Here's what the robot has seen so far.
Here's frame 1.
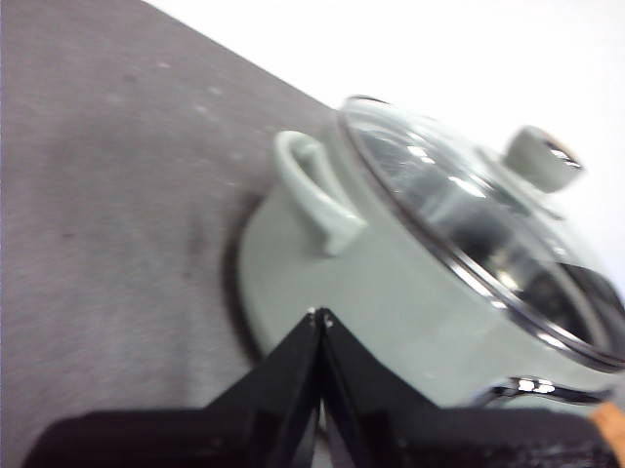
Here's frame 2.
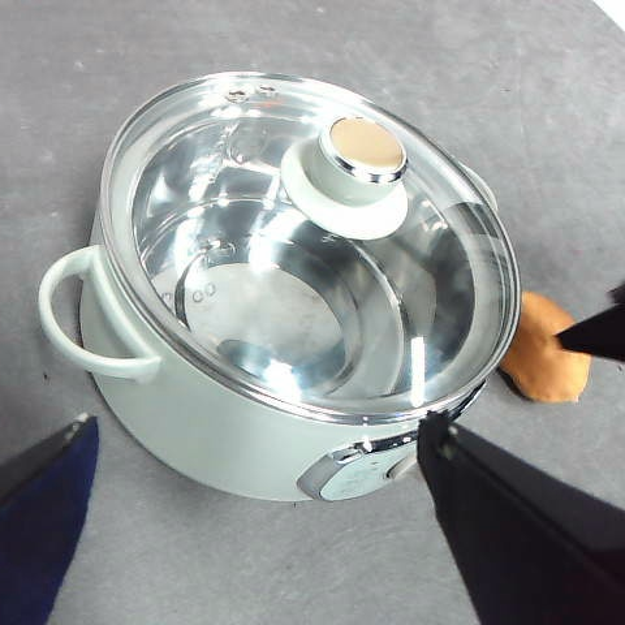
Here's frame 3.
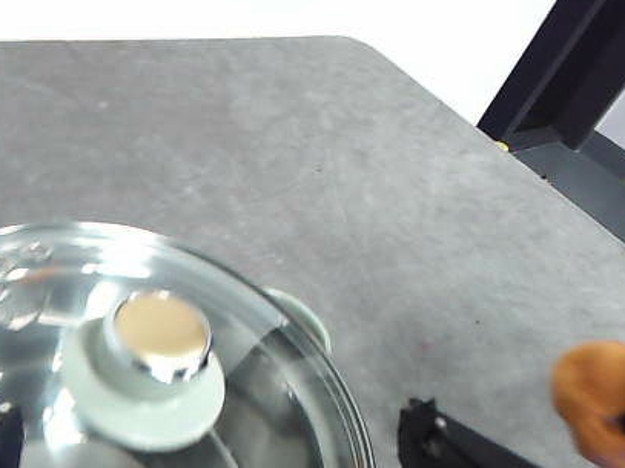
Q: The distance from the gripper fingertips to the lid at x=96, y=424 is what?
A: 144 mm
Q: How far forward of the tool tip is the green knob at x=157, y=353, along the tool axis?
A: 122 mm
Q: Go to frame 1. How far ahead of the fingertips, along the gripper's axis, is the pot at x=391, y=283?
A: 70 mm
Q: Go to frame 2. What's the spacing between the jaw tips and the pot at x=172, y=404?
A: 167 mm
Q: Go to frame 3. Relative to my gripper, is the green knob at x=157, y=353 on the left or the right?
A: left
